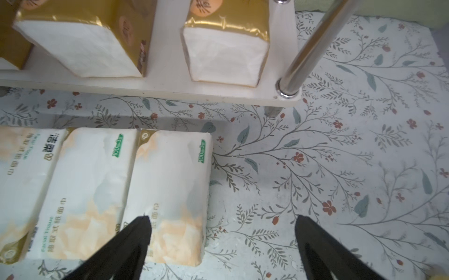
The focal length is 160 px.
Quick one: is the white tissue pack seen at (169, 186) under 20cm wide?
Yes

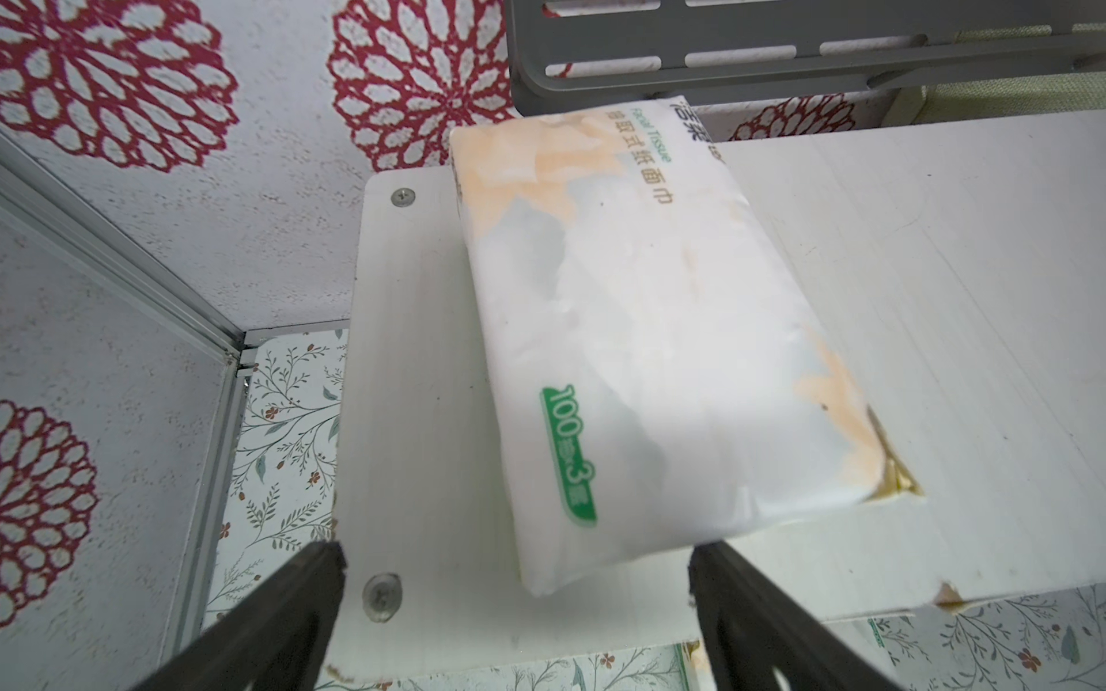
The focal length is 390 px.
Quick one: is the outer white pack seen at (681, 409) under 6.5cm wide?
No

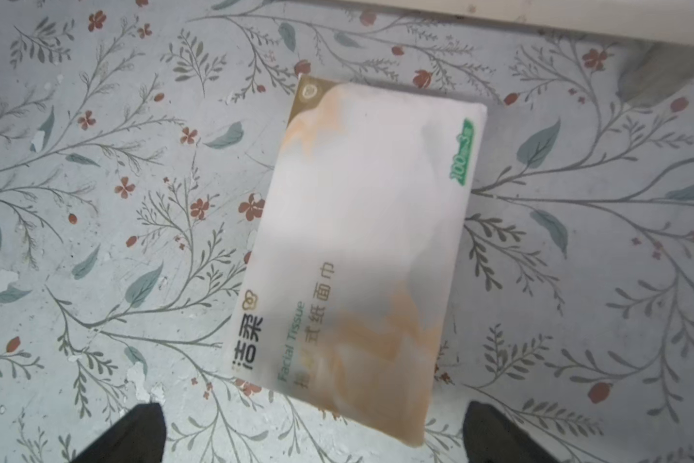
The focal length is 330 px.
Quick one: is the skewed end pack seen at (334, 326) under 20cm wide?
Yes

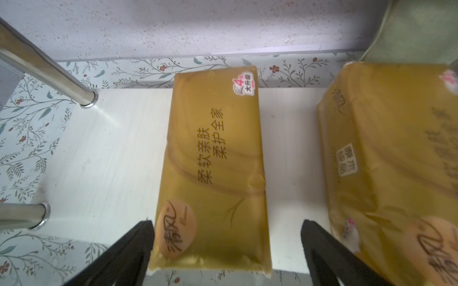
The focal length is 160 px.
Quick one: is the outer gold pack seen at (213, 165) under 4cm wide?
No

